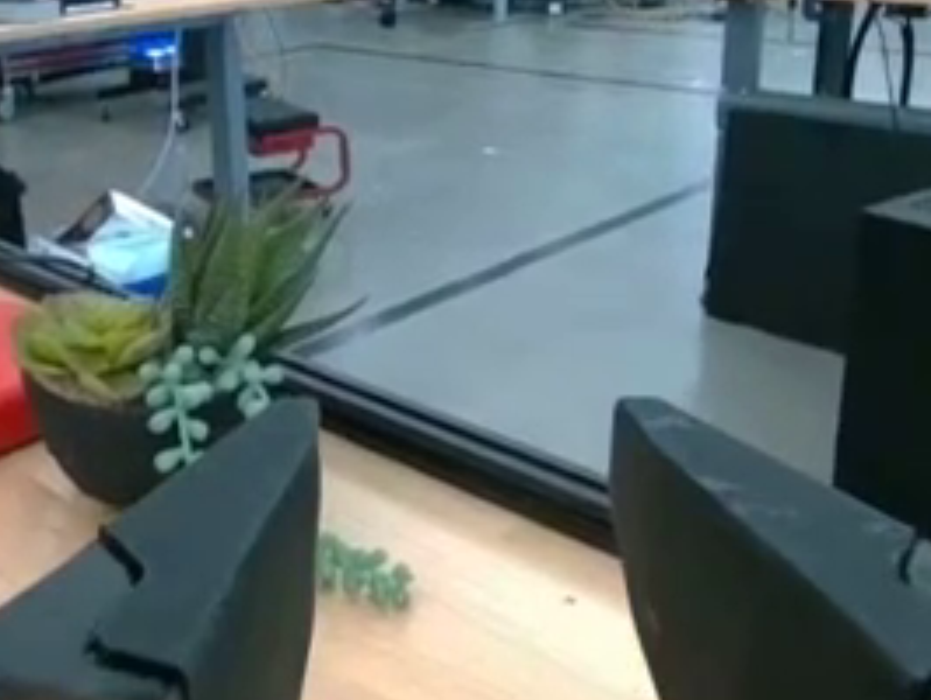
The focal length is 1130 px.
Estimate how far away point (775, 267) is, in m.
2.638
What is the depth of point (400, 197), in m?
3.656
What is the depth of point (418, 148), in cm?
413.2
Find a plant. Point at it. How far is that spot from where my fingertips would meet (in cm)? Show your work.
Where the fingertips would meet: pixel (462, 439), depth ≈ 10.9 cm
Plant: pixel (85, 334), depth ≈ 43.8 cm
Ahead = object depth - fingertip depth = 43.8 - 10.9 = 32.9 cm
Right of the fingertips ≈ -11.4 cm
Down from the fingertips ≈ 1.5 cm
Straight-line distance = √(ahead² + right² + down²) = √(32.9² + (-11.4)² + 1.5²) = 34.9 cm
